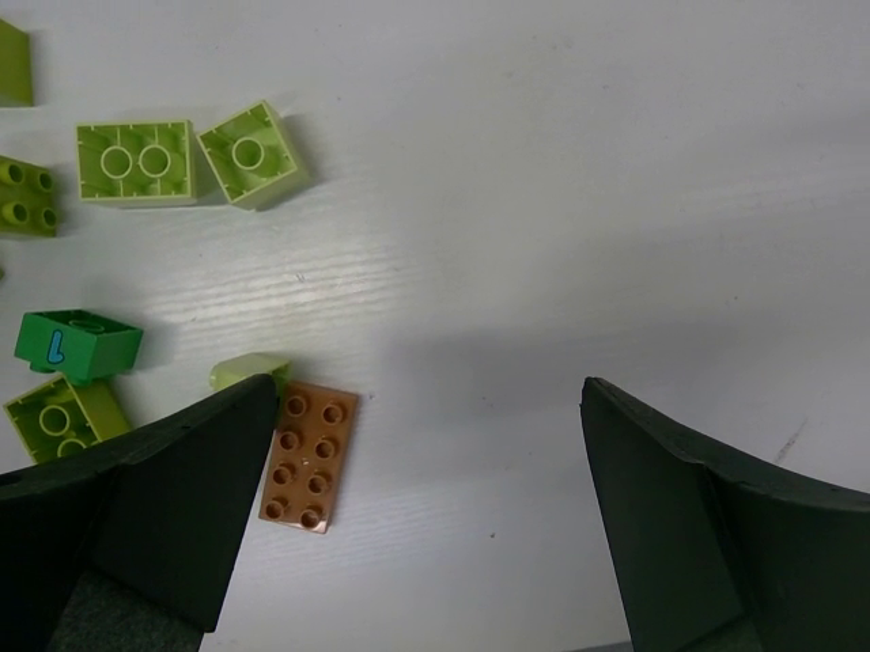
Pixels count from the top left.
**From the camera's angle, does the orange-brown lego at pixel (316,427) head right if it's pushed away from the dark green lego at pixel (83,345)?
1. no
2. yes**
2.

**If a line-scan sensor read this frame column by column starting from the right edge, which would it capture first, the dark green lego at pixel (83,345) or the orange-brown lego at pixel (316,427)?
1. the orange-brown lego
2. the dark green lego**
1.

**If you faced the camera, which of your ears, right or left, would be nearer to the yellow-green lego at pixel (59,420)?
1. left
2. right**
2.

